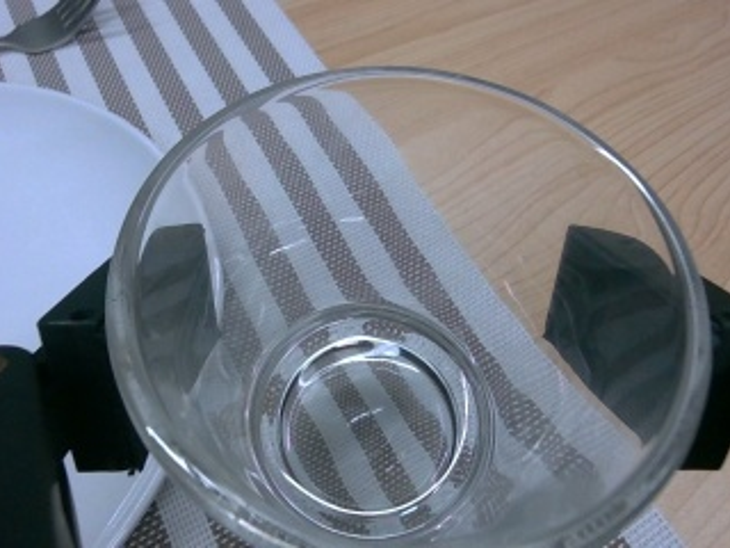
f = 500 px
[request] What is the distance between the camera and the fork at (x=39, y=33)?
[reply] The depth of the fork at (x=39, y=33) is 0.219 metres.
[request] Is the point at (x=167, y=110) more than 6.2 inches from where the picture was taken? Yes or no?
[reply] yes
